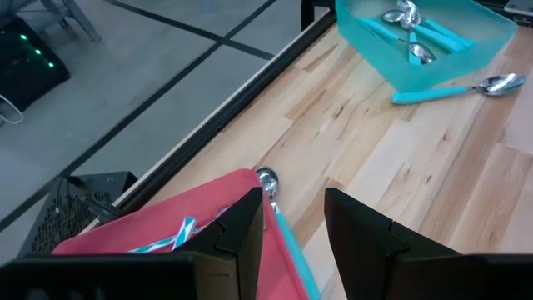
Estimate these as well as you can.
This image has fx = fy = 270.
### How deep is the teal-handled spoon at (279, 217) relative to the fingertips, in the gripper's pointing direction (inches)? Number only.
8.0

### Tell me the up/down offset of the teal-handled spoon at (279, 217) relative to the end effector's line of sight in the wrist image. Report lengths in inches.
down 5.7

